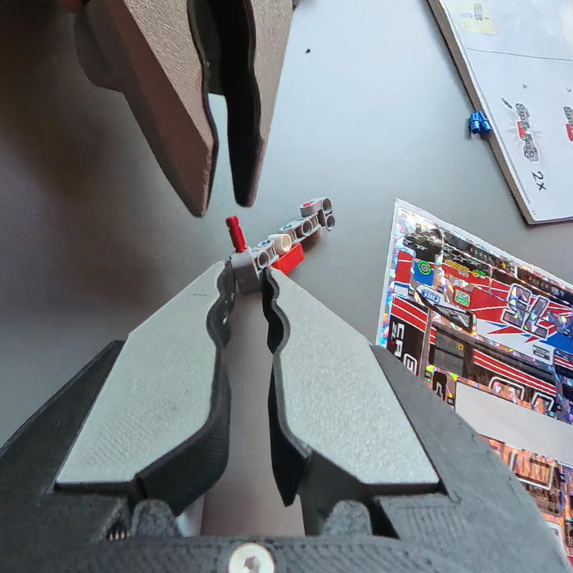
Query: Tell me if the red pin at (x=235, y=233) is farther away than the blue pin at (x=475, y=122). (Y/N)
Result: N.
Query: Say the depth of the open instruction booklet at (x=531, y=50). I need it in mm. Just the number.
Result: 327
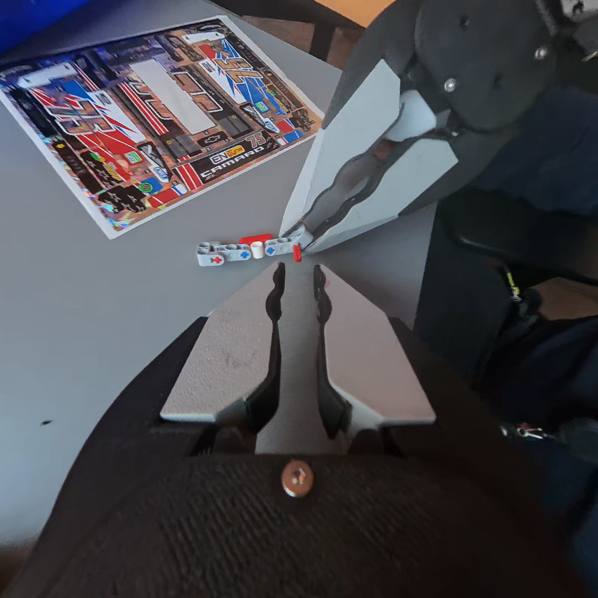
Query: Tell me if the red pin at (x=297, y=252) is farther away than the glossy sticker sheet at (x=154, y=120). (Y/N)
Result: N.
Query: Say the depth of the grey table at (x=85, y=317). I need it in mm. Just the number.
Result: 146
